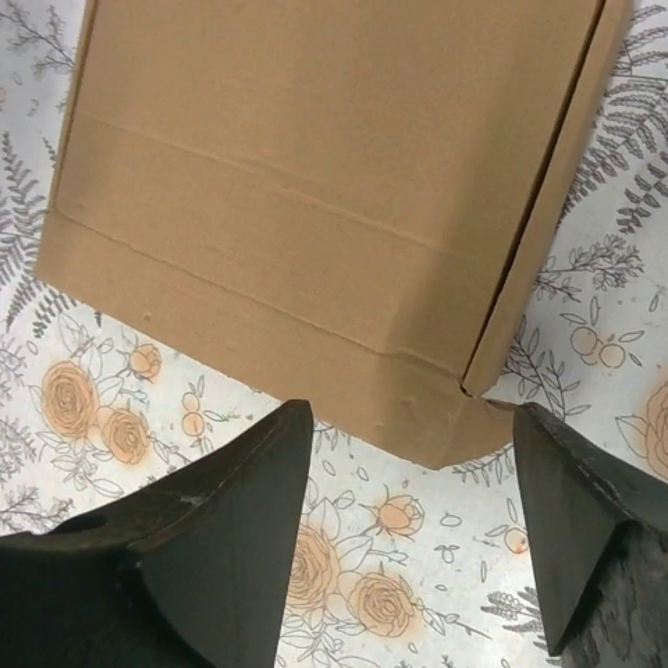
The axial distance from the jaws to the box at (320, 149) is 3.8 inches.
The lateral correction needed for the box is to the left.
